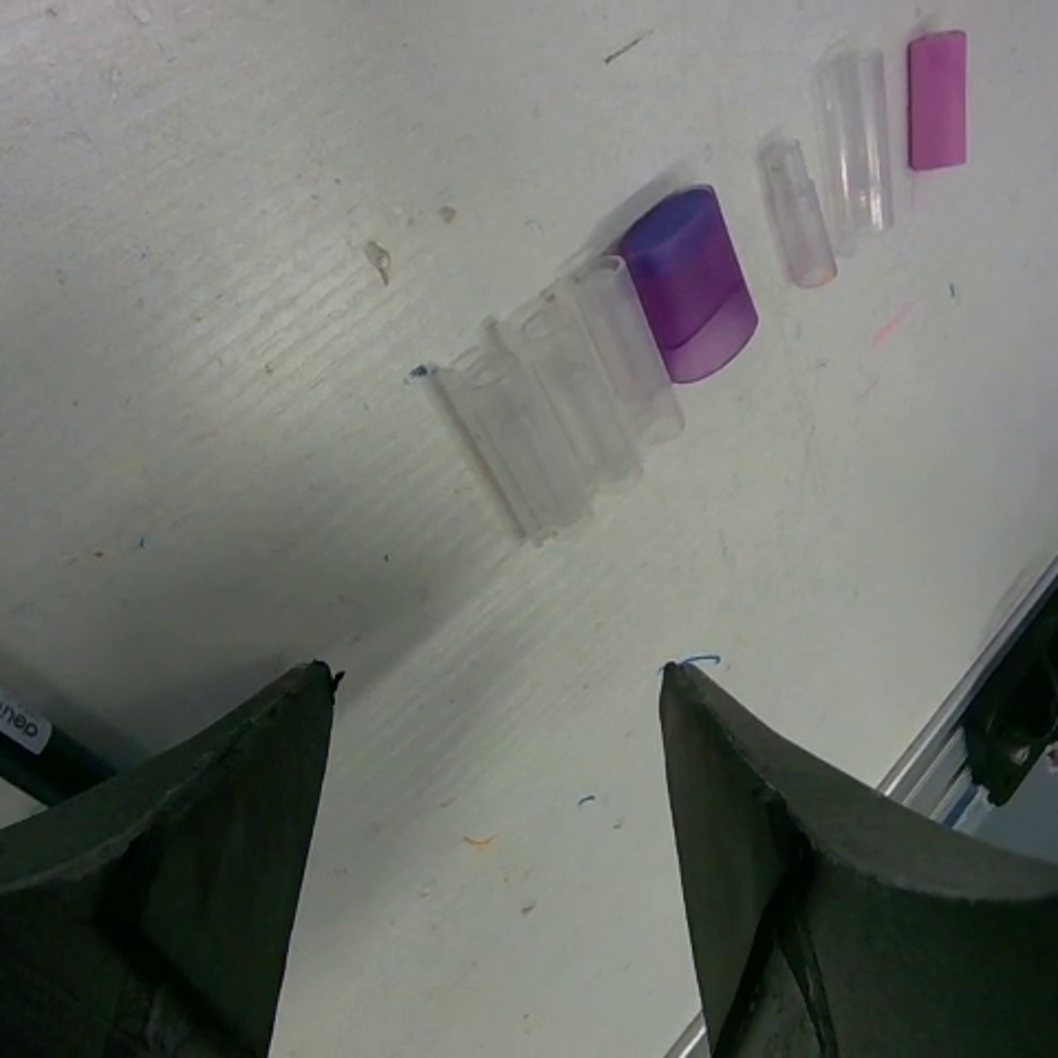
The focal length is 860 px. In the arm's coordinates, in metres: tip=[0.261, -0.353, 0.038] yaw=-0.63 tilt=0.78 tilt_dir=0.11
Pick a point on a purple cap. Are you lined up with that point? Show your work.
Purple cap: at (677, 252)
Where the gripper would land if lowered vertically: (426, 618)
Error right in the image ~ 0.050 m
Error up in the image ~ 0.070 m
Image right, in the arm's axes = (cos(yaw), sin(yaw)) = (cos(-0.63), sin(-0.63)) = (0.808, -0.589)
Image up, in the arm's axes = (-sin(yaw), cos(yaw)) = (0.589, 0.808)
Move = error right * image right + error up * image up = 0.050 * (0.808, -0.589) + 0.070 * (0.589, 0.808) = (0.082, 0.027) m
Goal = tip + move = (0.261, -0.353) + (0.082, 0.027) = (0.343, -0.326) m
Length of the move = sqrt(0.082**2 + 0.027**2) = 0.086 m
Lined up (within 0.02 m)? 0.086 >= 0.02, so no
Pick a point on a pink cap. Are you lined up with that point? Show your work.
Pink cap: at (942, 54)
Where the gripper would land if lowered vertically: (426, 618)
Error right in the image ~ 0.143 m
Error up in the image ~ 0.114 m
Image right, in the arm's axes = (cos(yaw), sin(yaw)) = (cos(-0.63), sin(-0.63)) = (0.808, -0.589)
Image up, in the arm's axes = (-sin(yaw), cos(yaw)) = (0.589, 0.808)
Move = error right * image right + error up * image up = 0.143 * (0.808, -0.589) + 0.114 * (0.589, 0.808) = (0.183, 0.008) m
Goal = tip + move = (0.261, -0.353) + (0.183, 0.008) = (0.444, -0.345) m
Length of the move = sqrt(0.183**2 + 0.008**2) = 0.183 m
Lined up (within 0.02 m)? 0.183 >= 0.02, so no
